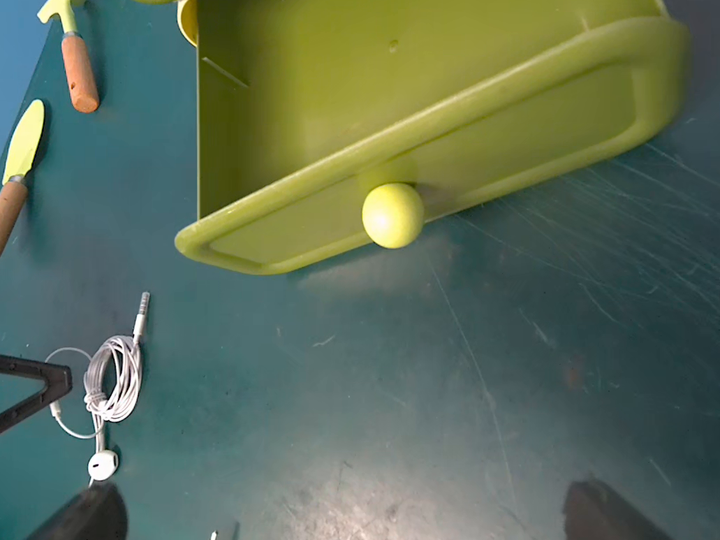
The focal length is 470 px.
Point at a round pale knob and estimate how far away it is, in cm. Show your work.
Location: (394, 206)
Opposite edges: (362, 215), (424, 215)
Apparent span = 424 - 362 = 62 px
Actual span ≈ 2.3 cm
Distance from the camera = focal length * actual span / apparent span = 470 * 2.3 / 62 = 17.4 cm
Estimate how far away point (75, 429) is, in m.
0.34
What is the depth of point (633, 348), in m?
0.16
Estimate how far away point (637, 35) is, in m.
0.12
